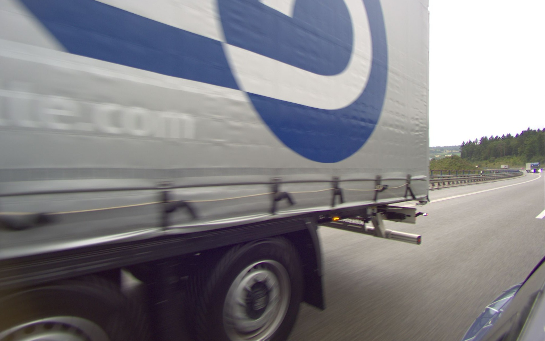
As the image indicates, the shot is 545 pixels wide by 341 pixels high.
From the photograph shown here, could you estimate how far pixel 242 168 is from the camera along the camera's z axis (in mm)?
2028

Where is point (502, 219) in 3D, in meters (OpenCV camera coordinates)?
(6.82, 1.47, 8.21)

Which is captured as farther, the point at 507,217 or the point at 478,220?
the point at 507,217

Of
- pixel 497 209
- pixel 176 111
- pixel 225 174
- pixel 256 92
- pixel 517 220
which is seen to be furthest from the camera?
pixel 497 209

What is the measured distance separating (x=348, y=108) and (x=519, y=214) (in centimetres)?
1008

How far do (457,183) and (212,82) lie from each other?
29355 mm

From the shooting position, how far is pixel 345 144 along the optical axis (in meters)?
2.62

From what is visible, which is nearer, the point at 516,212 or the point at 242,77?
the point at 242,77

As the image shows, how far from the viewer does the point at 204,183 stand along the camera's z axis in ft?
5.52

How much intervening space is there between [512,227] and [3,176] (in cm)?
950

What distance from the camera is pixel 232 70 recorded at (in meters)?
1.72

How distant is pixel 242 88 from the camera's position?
6.27ft

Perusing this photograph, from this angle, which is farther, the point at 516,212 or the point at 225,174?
the point at 516,212

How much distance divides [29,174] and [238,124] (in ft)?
3.40

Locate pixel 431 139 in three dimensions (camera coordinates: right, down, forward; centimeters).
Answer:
(226, -37, 391)

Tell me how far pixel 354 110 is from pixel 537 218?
31.3 feet

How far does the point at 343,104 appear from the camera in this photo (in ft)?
8.56

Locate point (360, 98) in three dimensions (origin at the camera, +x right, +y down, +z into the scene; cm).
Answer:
(89, -64, 274)

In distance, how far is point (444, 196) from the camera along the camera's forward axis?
570 inches

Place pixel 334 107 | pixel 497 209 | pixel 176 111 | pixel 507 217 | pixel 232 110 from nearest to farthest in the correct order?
pixel 176 111 < pixel 232 110 < pixel 334 107 < pixel 507 217 < pixel 497 209

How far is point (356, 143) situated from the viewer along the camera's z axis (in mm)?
2746

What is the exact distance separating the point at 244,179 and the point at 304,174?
1.79 feet

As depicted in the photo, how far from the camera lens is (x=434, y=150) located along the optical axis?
403 centimetres
